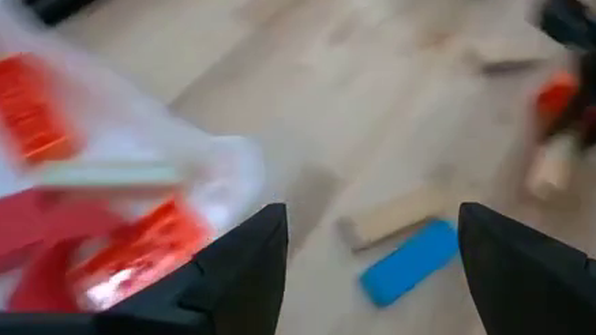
Seen from the camera, point 6,301 lies further off than point 213,252 by about 0.146 m.
Point 508,202 has a depth from the camera of 0.345 m.
Seen from the camera, point 265,131 lies at a depth of 0.321 m.
The 3D distance between point 467,233 and point 508,202 comes to 0.280 m.
Measured from the camera, point 467,233 is 0.098 m away.
The camera is separated from point 557,243 by 0.078 m.
Taking depth into account, point 265,131 and point 213,252 are 0.245 m apart.
Along the camera's viewing axis, point 120,93 is 0.247 m out.
